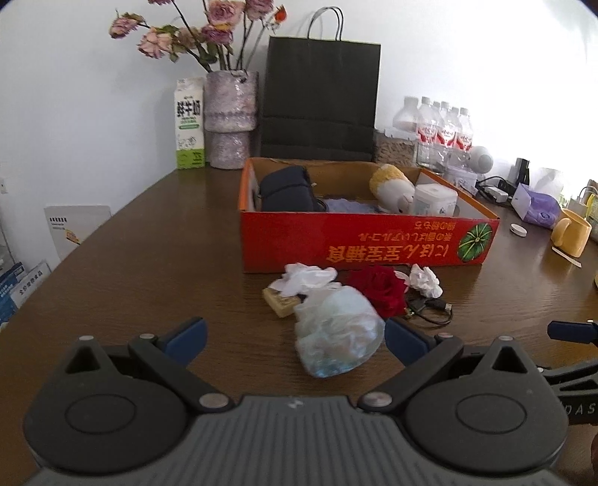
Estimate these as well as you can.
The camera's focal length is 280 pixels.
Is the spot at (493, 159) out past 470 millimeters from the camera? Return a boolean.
True
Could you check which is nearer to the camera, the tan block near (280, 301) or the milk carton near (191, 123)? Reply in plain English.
The tan block is the nearer one.
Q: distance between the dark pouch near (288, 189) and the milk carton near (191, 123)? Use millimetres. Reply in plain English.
My estimate is 423 millimeters.
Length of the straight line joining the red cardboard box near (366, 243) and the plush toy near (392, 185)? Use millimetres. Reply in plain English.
Roughly 161 millimeters in a straight line.
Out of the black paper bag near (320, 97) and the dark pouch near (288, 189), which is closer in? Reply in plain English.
The dark pouch is closer to the camera.
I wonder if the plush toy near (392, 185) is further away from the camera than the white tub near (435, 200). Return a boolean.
True
